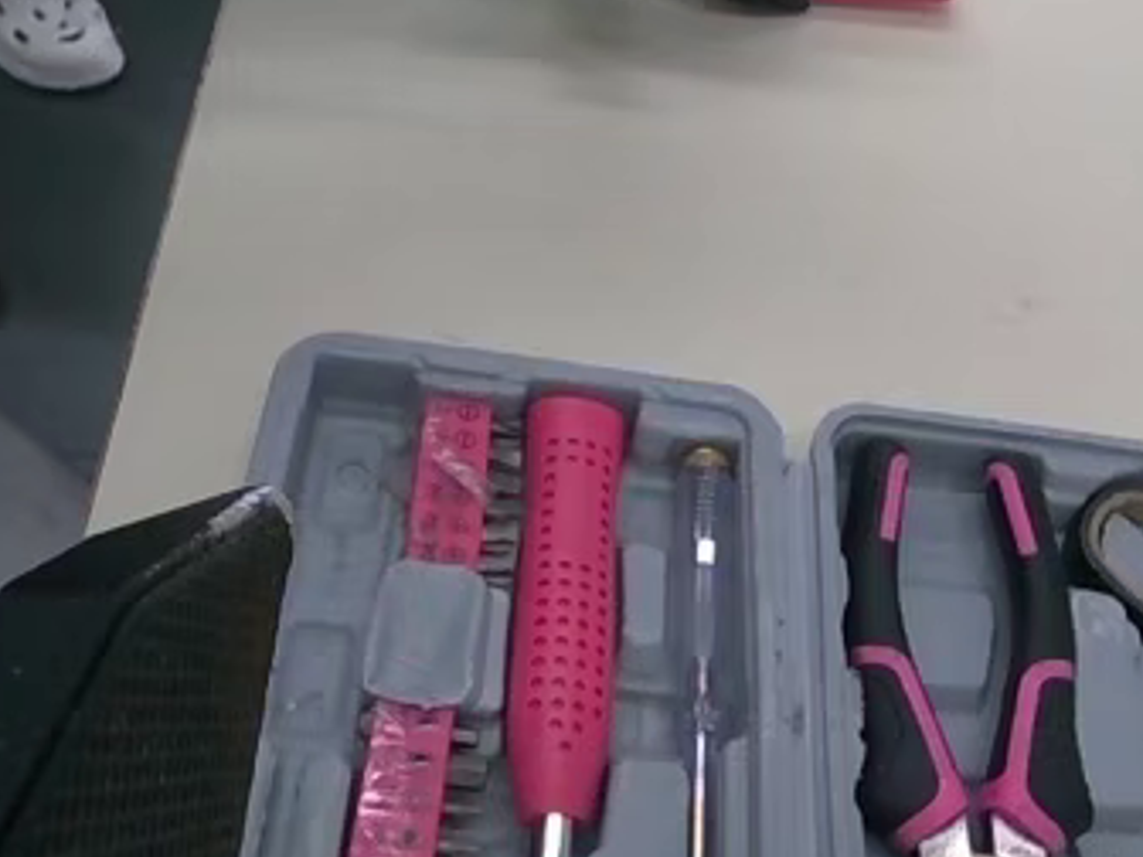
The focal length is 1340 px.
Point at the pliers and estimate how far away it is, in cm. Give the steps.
Position in the image: (978, 845)
Edges: (863, 809), (1087, 794)
Size in the image = sqrt((1087 - 863)^2 + (809 - 794)^2) = 225 px
Physical size: about 4.7 cm
Distance = focal length * physical size / size in the image = 1340 * 4.7 / 225 = 28.0 cm
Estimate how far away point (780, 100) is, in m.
0.419
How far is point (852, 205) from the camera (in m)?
0.397
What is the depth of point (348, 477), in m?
0.309
